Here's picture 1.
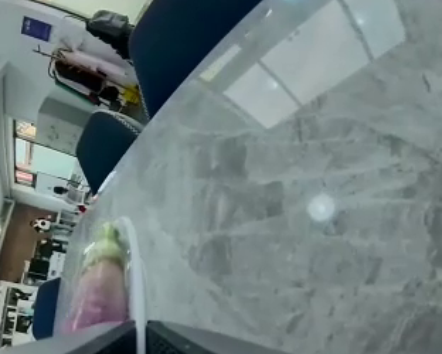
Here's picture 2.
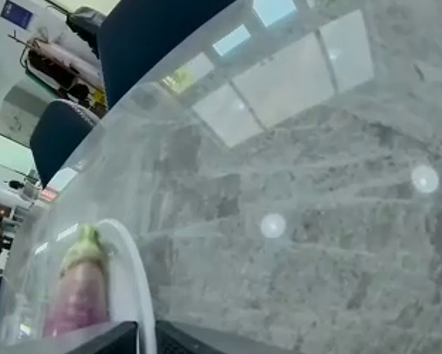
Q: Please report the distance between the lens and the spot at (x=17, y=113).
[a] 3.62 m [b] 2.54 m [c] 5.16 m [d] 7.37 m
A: b
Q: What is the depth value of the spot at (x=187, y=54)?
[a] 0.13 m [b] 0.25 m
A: b
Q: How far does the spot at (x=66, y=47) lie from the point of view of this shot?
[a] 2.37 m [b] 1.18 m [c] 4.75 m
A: a
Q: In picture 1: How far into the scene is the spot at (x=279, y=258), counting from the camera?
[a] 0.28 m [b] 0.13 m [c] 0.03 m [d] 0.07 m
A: b
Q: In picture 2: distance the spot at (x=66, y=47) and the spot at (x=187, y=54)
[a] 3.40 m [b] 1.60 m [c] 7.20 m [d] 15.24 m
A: a
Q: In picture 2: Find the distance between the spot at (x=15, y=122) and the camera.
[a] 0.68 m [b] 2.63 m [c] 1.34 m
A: b
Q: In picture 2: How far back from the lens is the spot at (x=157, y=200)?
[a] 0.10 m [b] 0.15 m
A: b
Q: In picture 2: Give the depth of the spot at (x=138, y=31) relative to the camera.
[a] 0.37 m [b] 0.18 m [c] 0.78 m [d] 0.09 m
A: a
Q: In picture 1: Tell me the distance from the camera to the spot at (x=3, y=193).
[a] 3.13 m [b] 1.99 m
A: a
